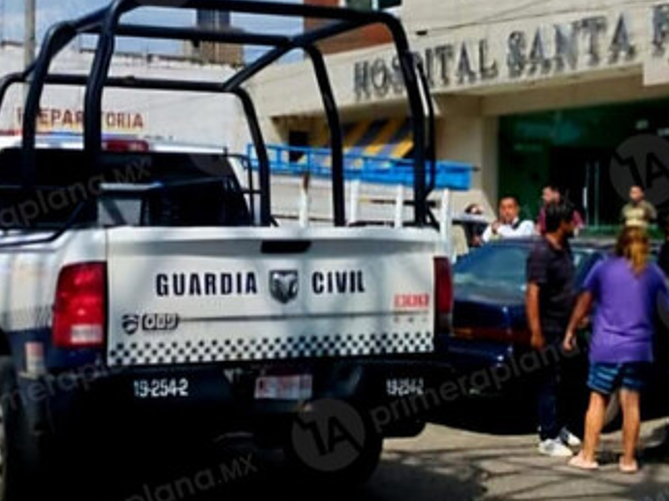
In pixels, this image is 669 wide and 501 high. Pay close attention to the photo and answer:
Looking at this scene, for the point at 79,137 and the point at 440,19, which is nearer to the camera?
the point at 79,137

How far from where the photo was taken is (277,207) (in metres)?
17.7

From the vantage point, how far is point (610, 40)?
888 inches

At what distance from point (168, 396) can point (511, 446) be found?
399cm

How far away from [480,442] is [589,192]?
54.3ft

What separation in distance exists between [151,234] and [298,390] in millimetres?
1139

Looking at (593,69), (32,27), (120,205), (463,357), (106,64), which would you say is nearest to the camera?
(106,64)

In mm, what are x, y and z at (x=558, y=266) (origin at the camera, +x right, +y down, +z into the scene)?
(1524, 112, 9551)

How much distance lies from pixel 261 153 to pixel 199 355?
3.29 m

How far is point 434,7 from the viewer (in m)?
26.7

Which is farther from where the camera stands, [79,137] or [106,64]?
[79,137]

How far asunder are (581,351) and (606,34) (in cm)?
1331

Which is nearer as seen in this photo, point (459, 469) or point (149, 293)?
point (149, 293)

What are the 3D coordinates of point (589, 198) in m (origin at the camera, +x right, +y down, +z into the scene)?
(4.76, -0.97, 26.20)

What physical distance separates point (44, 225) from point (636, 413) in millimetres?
3920

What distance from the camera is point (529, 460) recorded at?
370 inches

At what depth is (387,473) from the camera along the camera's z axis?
8951mm

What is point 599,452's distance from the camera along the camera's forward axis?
9834 millimetres

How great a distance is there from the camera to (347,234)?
7.21 metres

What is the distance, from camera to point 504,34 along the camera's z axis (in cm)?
2467

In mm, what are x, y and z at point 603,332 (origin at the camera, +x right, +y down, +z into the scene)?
(1713, 524, 8934)

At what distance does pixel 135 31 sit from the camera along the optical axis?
733cm

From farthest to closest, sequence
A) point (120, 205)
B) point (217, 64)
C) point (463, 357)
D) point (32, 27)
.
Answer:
point (217, 64) → point (32, 27) → point (463, 357) → point (120, 205)
